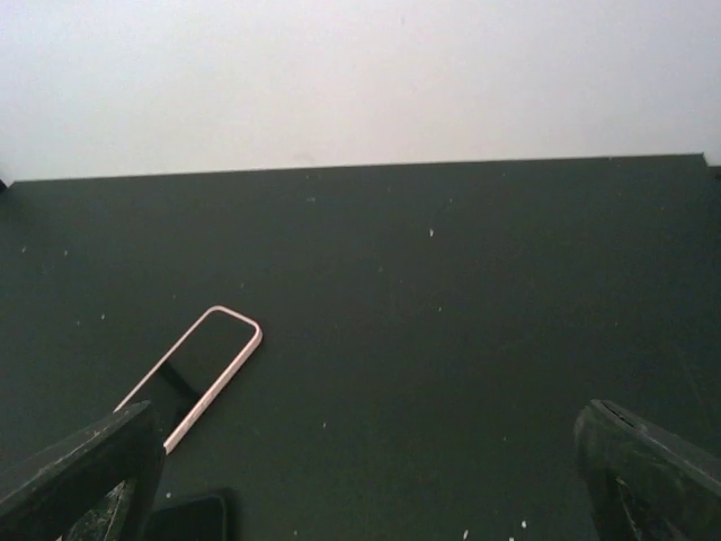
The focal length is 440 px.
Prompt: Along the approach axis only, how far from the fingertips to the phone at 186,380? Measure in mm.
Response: Something like 265 millimetres.

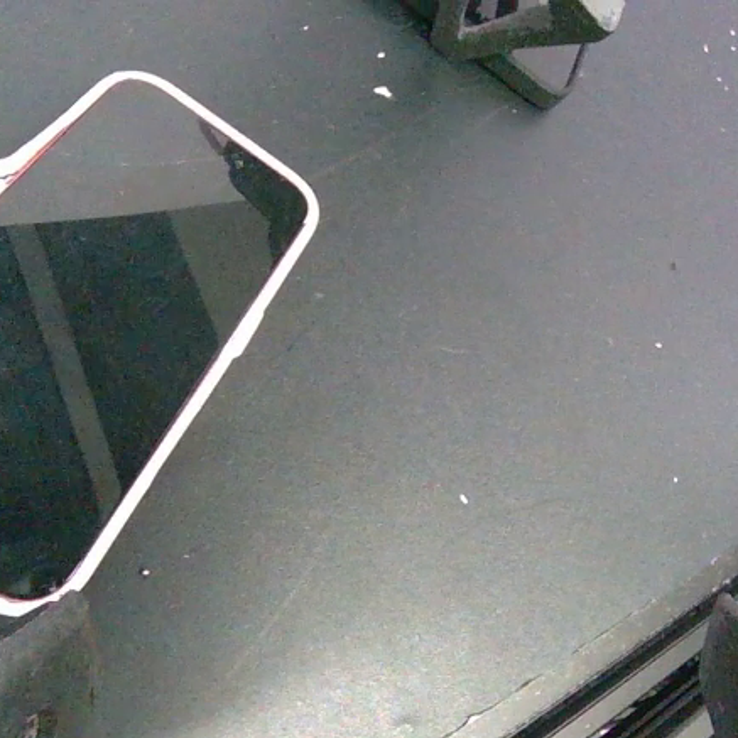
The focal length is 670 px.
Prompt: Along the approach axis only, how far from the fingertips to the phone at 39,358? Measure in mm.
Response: Something like 82 millimetres.

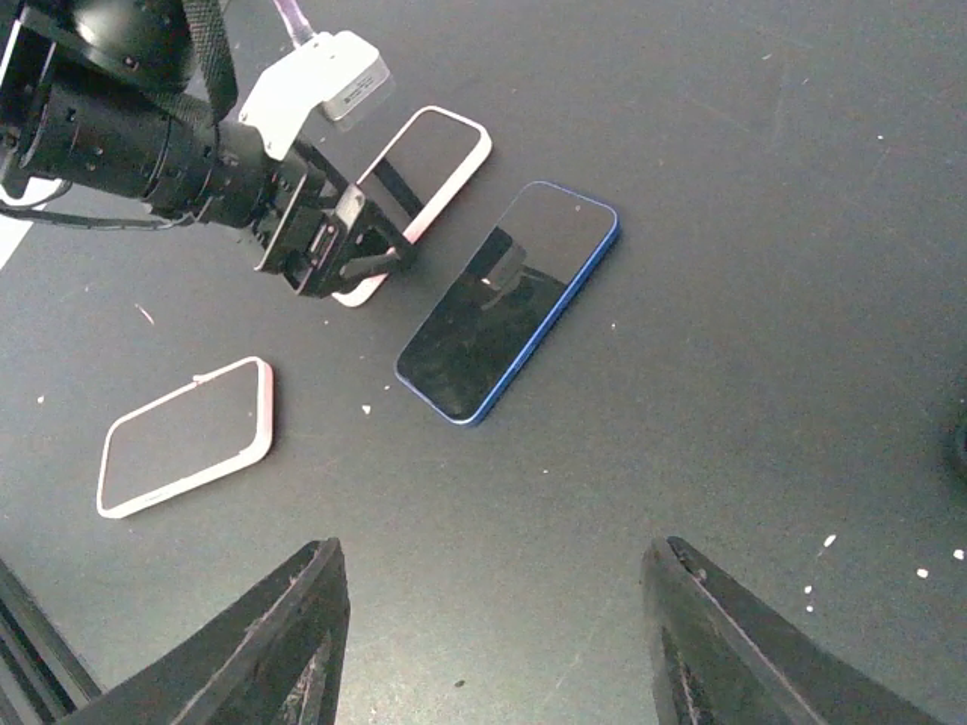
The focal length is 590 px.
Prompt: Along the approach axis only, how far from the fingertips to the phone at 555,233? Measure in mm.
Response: Something like 267 millimetres.

